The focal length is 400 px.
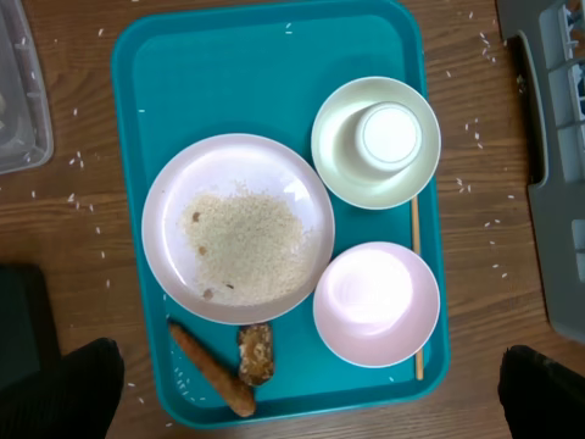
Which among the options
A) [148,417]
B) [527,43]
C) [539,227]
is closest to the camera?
[527,43]

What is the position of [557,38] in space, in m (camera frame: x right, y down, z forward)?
(0.231, -0.158, 0.330)

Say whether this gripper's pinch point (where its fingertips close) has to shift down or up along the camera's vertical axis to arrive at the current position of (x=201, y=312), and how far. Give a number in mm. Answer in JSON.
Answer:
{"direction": "down", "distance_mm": 58}

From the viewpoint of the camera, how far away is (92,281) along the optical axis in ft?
1.359

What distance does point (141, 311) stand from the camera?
0.416 meters

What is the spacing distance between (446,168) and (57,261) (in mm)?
411

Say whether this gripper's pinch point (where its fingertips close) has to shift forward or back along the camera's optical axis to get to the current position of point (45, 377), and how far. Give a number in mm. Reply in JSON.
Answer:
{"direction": "back", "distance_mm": 22}

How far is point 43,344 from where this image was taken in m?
0.395

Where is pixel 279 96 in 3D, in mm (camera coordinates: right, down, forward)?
(-12, -123, 399)

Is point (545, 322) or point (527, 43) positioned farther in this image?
point (545, 322)

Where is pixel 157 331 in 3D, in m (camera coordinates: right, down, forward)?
(-0.135, 0.112, 0.404)

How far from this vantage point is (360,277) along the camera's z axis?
394 millimetres

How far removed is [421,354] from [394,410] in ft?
0.230

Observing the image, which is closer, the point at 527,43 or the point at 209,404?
the point at 527,43

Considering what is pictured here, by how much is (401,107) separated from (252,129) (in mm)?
155

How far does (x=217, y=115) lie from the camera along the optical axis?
0.401 metres

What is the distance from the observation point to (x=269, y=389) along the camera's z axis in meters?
0.417

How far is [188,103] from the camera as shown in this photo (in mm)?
400

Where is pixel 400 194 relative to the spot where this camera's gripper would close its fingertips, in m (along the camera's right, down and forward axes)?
(0.094, -0.057, 0.261)

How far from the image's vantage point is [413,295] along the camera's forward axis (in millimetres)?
391

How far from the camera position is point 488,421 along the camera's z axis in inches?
16.59

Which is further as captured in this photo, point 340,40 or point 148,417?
point 148,417

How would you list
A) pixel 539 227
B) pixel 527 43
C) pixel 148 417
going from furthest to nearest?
pixel 148 417 → pixel 539 227 → pixel 527 43

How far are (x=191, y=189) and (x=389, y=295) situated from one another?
0.228 meters

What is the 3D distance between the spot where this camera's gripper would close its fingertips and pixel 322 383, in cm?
35.2

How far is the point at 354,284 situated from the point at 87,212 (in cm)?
28.0

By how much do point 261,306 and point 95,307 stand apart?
17.1 centimetres
